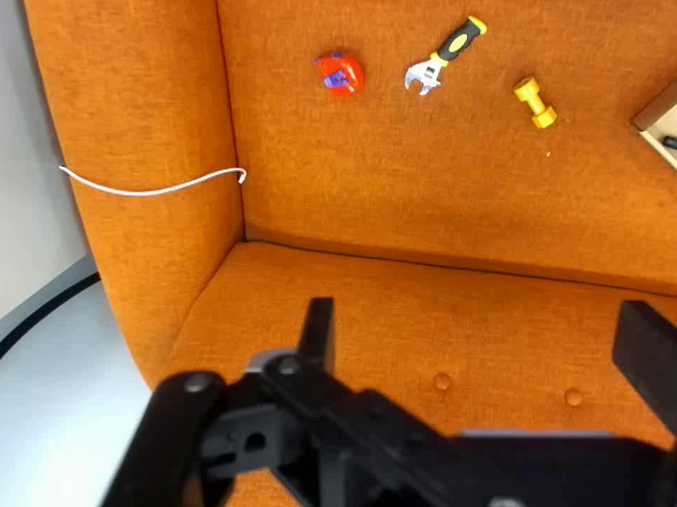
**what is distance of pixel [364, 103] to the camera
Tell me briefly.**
It's 31.2 inches away.

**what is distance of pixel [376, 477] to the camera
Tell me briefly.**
It's 3.3 inches away.

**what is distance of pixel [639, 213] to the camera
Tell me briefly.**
It's 30.1 inches away.

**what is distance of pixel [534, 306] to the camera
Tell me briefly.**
It's 32.0 inches away.

